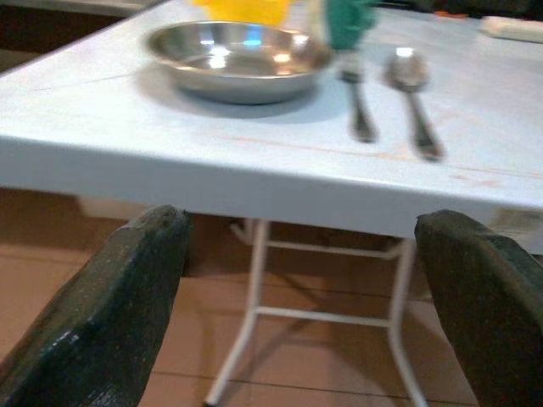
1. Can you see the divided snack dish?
Nope
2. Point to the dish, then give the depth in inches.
(238, 55), 12.7 in
